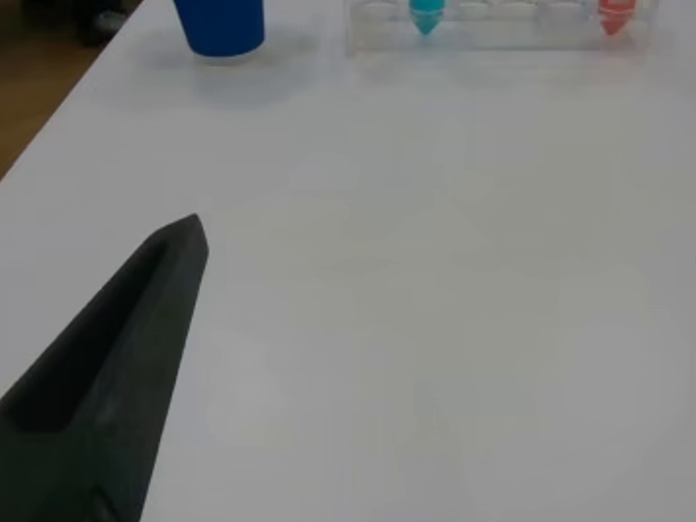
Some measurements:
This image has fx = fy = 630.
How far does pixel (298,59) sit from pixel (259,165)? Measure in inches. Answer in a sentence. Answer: Between pixel (259,165) and pixel (298,59), the distance is 5.6 inches.
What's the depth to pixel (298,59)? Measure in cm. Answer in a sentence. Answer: From the viewpoint of this photo, pixel (298,59) is 49.8 centimeters away.
